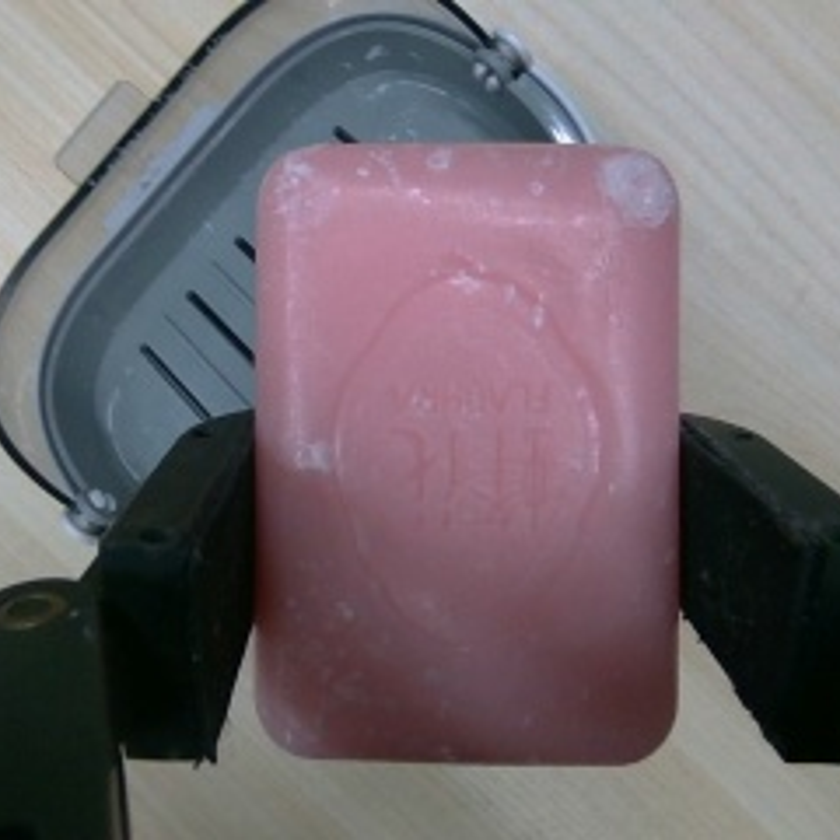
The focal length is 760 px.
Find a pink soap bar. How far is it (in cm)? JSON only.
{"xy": [467, 365], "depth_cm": 8.6}
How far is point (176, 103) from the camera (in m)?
0.20
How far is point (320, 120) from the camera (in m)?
0.17
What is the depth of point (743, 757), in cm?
20.2
